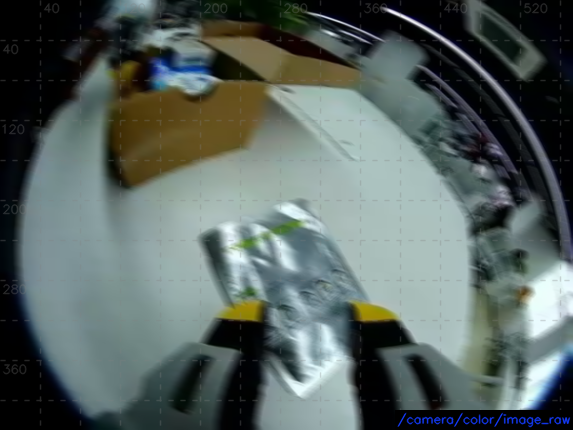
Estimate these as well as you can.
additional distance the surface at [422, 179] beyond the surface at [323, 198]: 0.249 m
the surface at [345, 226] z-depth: 0.227 m
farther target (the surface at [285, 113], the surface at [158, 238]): The surface at [285, 113]
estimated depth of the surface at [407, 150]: 0.582 m
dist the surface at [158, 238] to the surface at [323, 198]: 0.190 m
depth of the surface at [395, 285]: 0.212 m
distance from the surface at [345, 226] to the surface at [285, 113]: 0.242 m
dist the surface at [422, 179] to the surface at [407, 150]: 0.165 m
